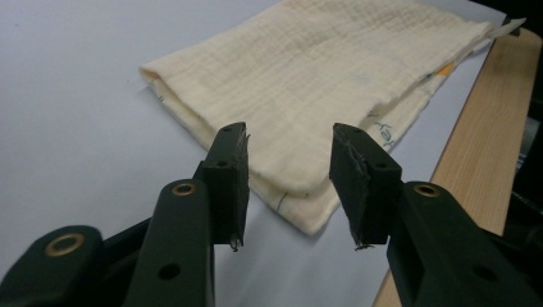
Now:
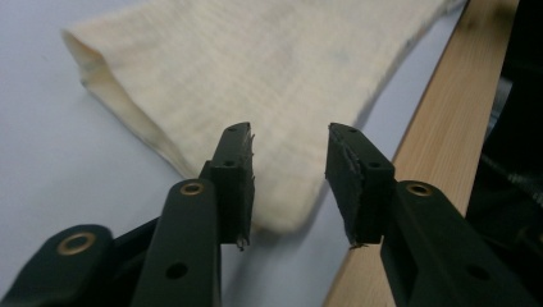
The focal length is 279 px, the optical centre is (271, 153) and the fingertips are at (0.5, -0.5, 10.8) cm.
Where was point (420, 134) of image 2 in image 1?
[452, 162]
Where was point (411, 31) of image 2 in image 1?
[433, 65]
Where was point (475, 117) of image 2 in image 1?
[505, 150]
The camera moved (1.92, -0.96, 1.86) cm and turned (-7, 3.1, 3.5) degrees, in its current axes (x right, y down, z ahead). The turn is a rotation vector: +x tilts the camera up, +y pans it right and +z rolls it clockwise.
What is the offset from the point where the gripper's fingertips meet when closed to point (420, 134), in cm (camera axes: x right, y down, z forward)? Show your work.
Match in image 1: (452, 162)
Lens distortion: small, but the shift is too small to rely on once the turn is undone
Estimated depth ≈ 18.2 cm
Right of the camera = (x - centre x) × depth / focal length = (420 - 271) × 18.2 / 279 = 9.7 cm
Down from the camera = (y - centre y) × depth / focal length = (134 - 153) × 18.2 / 279 = -1.2 cm
Offset = (right, down, depth) - fingertips = (9.7, -1.2, 18.2) - (0.5, -0.5, 10.8) = (9.2, -0.7, 7.4) cm
Would closing now pinch that exact spot? no
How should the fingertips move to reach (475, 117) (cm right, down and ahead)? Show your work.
Match in image 1: (505, 150)
Lens distortion: small, but the shift is too small to rely on once the turn is undone
Estimated depth ≈ 19.8 cm
Right of the camera ≈ 14.7 cm
Down from the camera ≈ -2.6 cm
Offset = (right, down, depth) - fingertips = (14.7, -2.6, 19.8) - (0.5, -0.5, 10.8) = (14.2, -2.1, 9.0) cm
Would closing now pinch that exact spot? no
